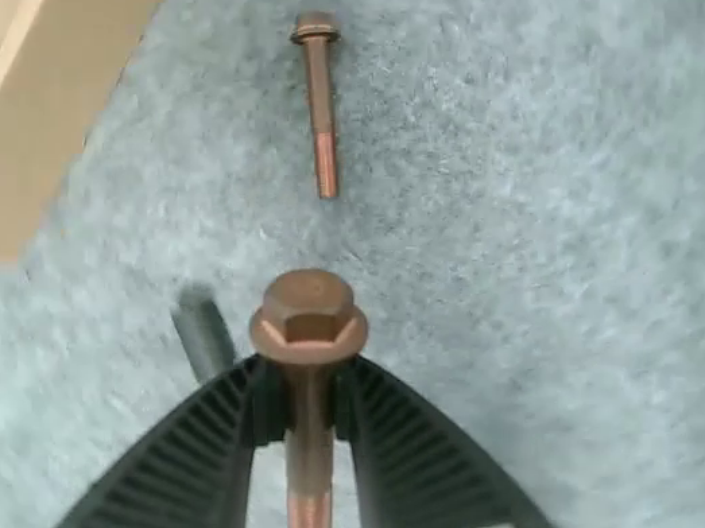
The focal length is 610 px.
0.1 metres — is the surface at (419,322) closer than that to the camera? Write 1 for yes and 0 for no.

0

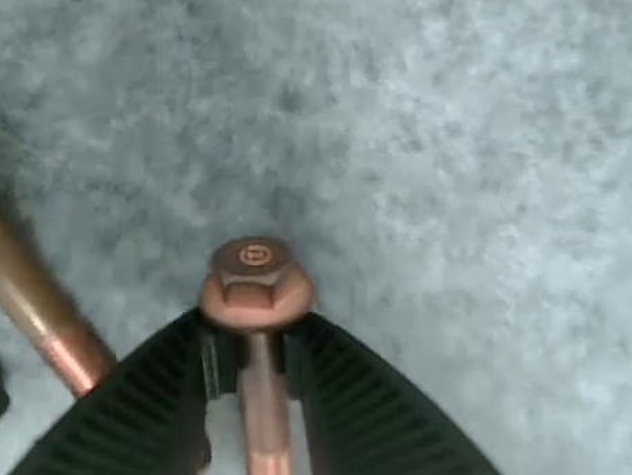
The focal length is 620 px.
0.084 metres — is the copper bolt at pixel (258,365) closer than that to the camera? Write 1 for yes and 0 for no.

0

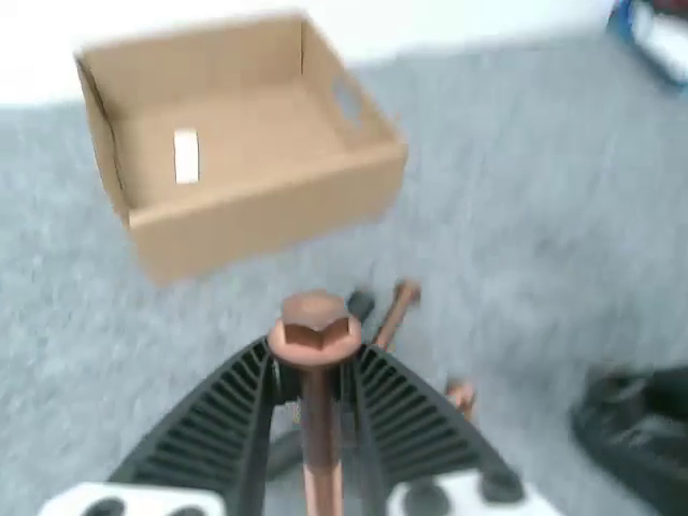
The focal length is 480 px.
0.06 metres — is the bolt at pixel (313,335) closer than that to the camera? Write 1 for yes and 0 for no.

0

